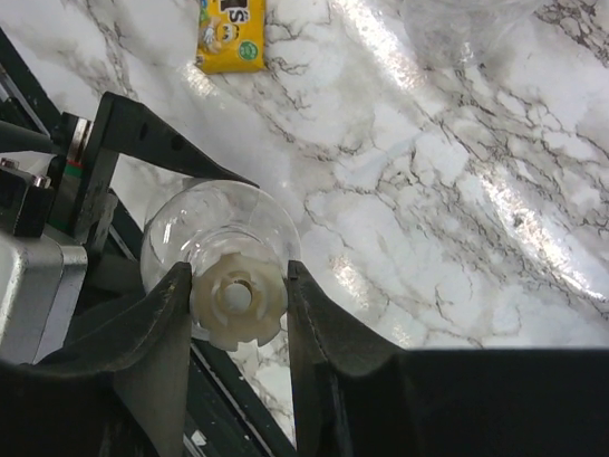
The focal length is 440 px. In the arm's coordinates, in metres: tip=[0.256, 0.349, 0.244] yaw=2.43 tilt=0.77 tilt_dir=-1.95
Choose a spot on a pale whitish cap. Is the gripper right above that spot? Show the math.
Pale whitish cap: pixel (238, 301)
Spot straight below the gripper: (241, 271)
Offset right in the image: about 0.006 m
Offset up in the image: about -0.004 m
Image right, in the arm's axes = (cos(yaw), sin(yaw)) = (cos(2.43), sin(2.43)) = (-0.757, 0.653)
Image up, in the arm's axes = (-sin(yaw), cos(yaw)) = (-0.653, -0.757)
Move = offset right * image right + offset up * image up = 0.006 * (-0.757, 0.653) + (-0.004) * (-0.653, -0.757) = (-0.002, 0.007) m
Goal = tip + move = (0.256, 0.349) + (-0.002, 0.007) = (0.254, 0.356) m
Length of the move = sqrt((-0.002)^2 + 0.007^2) = 0.007 m
Lined up (within 0.02 m)? 0.007 < 0.02, so yes
